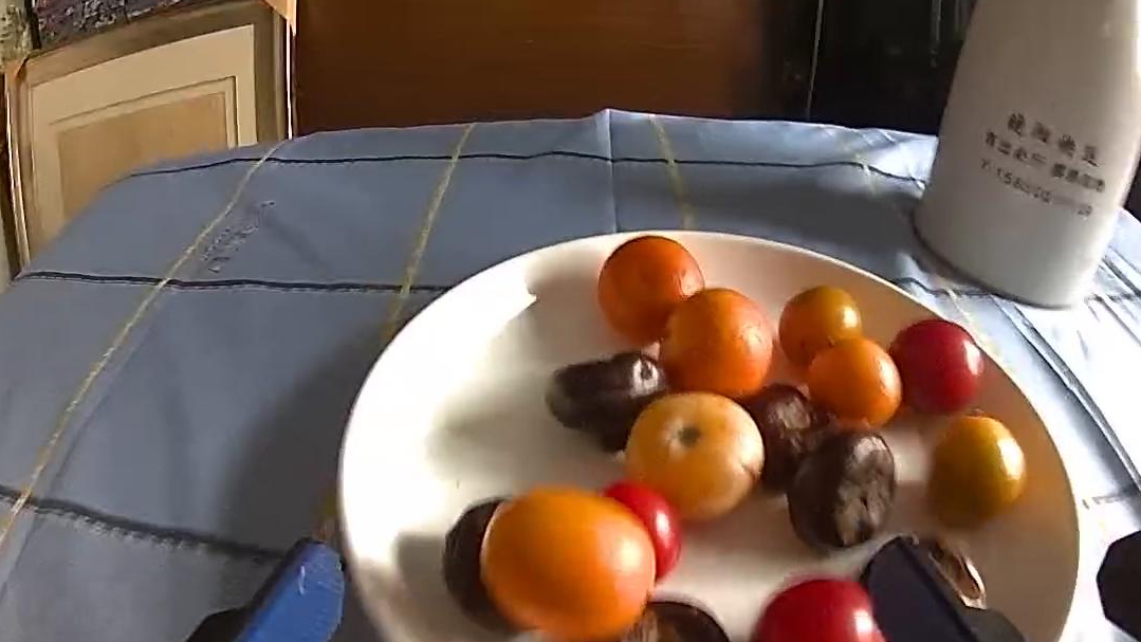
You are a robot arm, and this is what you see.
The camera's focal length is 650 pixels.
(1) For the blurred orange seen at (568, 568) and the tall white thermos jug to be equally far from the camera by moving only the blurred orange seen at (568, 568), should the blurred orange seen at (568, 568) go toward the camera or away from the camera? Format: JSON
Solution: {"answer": "away from the camera"}
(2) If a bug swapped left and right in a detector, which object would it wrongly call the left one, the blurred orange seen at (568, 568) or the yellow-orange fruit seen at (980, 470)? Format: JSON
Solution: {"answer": "the yellow-orange fruit"}
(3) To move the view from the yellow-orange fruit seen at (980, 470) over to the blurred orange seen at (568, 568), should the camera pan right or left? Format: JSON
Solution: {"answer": "left"}
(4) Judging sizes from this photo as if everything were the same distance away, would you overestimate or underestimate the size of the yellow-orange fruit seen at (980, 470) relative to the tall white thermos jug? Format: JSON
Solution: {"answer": "overestimate"}
